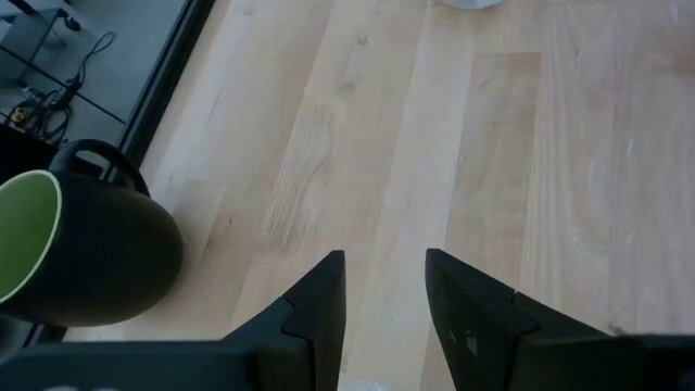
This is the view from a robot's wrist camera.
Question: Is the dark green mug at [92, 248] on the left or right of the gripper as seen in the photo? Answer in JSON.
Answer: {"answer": "left"}

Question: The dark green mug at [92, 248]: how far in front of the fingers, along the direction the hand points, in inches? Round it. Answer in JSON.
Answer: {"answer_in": 4}

